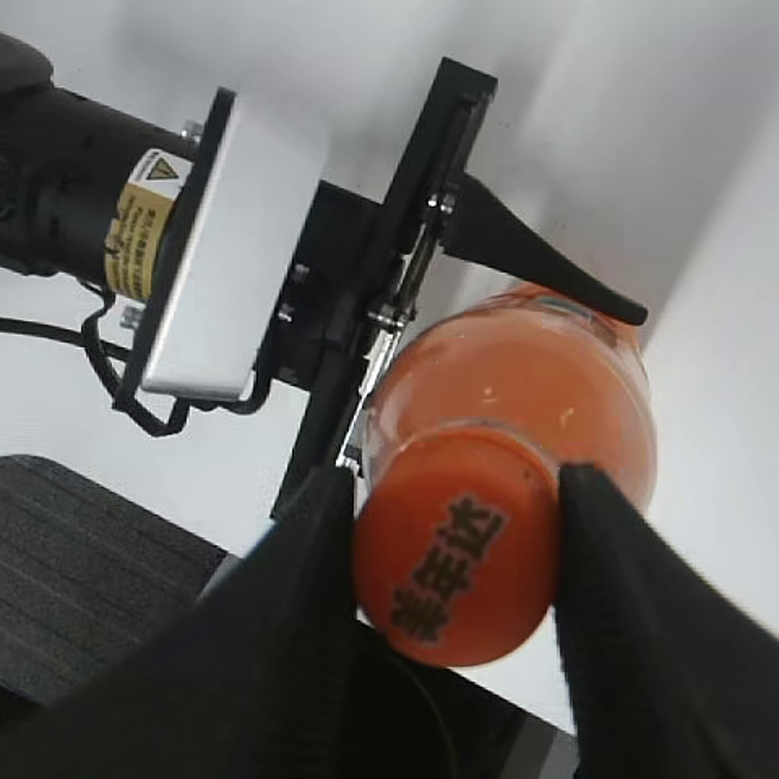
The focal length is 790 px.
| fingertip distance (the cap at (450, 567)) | 2 cm |
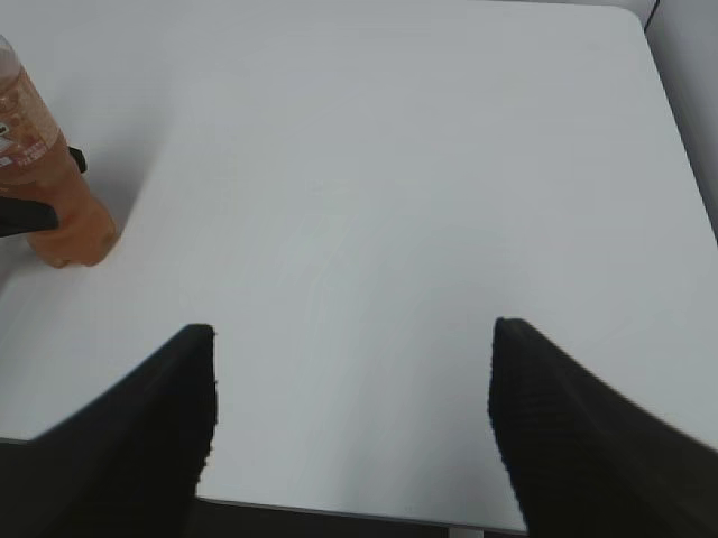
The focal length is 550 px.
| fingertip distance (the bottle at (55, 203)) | 37 cm |
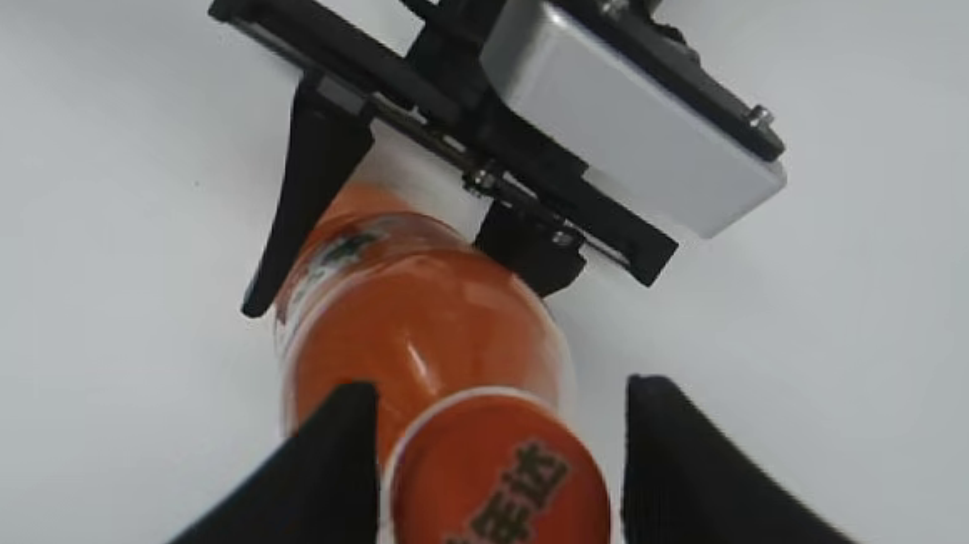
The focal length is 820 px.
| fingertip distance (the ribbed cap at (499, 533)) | 2 cm |
